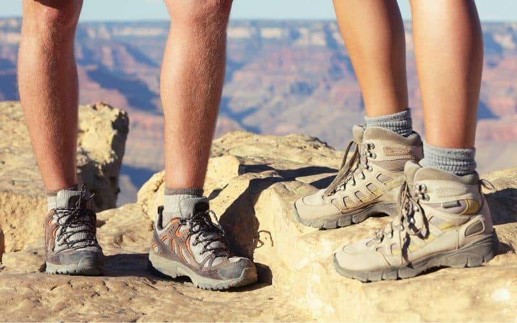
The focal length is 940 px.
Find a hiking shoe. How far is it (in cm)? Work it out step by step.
Pixel: (426, 229)
Edge pixels: (340, 273), (492, 187)
Size in pixels = √((492 - 340)² + (273 - 187)²) = 175 px
Physical size ≈ 27.6 cm
Depth = focal length × physical size / size in pixels = 940 × 27.6 / 175 = 148.3 cm
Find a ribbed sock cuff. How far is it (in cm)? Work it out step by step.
Pixel: (450, 159)
Edge pixels: (424, 154), (475, 164)
Size in pixels = √((475 - 424)² + (164 - 154)²) = 52 px
Physical size ≈ 8.2 cm
Depth = focal length × physical size / size in pixels = 940 × 8.2 / 52 = 148.2 cm
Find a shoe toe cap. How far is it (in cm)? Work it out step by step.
Pixel: (359, 257)
Edge pixels: (334, 255), (384, 259)
Size in pixels = √((384 - 334)² + (259 - 255)²) = 50 px
Physical size ≈ 8.1 cm
Depth = focal length × physical size / size in pixels = 940 × 8.1 / 50 = 152.3 cm
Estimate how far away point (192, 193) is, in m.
1.754
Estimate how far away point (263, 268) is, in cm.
185.0
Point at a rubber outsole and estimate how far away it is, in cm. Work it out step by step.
Pixel: (430, 262)
Edge pixels: (340, 274), (496, 249)
Size in pixels = √((496 - 340)² + (274 - 249)²) = 158 px
Physical size ≈ 25.1 cm
Depth = focal length × physical size / size in pixels = 940 × 25.1 / 158 = 149.3 cm
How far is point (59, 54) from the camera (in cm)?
182.5
